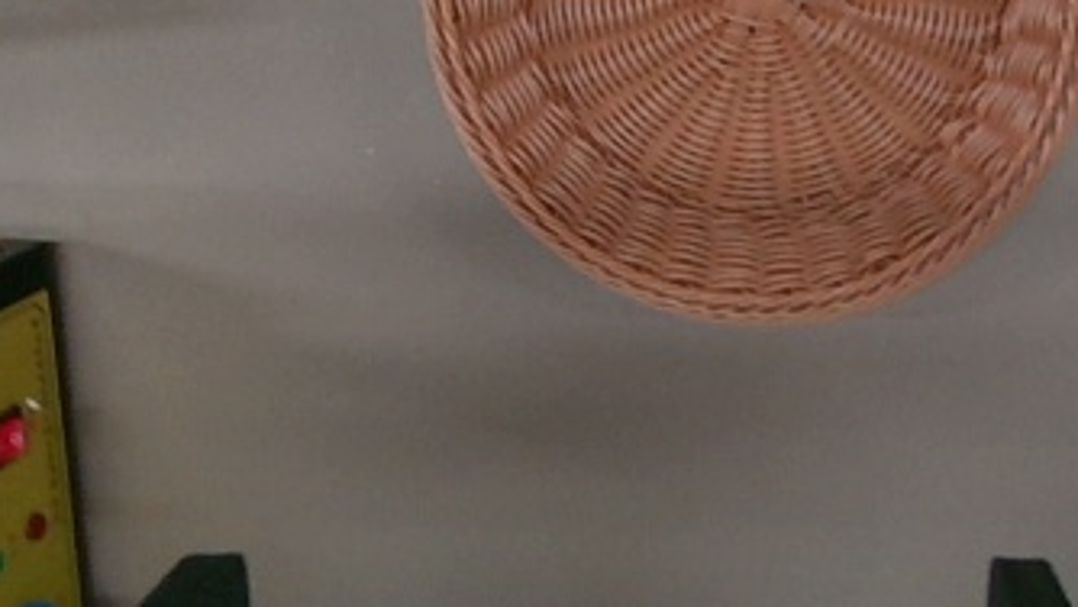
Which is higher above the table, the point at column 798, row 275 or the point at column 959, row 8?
point at column 798, row 275
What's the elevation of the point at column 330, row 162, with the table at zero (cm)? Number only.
0.0
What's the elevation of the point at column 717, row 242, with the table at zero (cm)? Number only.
3.0
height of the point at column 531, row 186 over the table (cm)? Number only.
4.7
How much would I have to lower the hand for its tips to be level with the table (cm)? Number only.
44.9
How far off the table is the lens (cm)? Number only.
59.6
